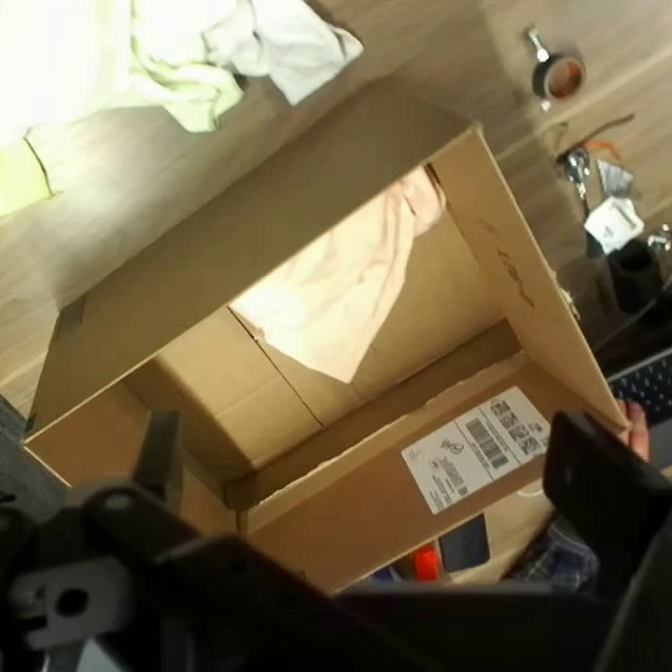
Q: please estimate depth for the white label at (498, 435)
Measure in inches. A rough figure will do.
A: 30in
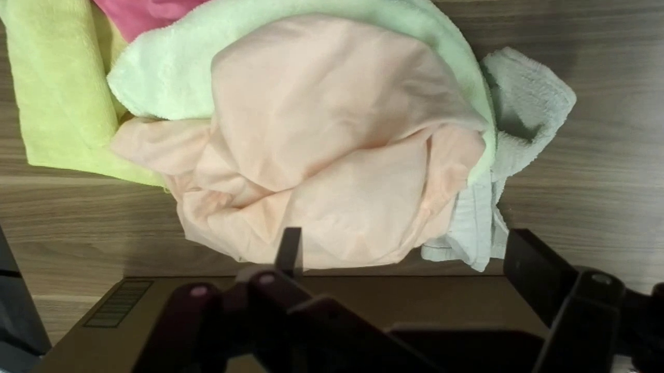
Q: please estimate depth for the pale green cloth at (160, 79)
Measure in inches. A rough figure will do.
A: 13in
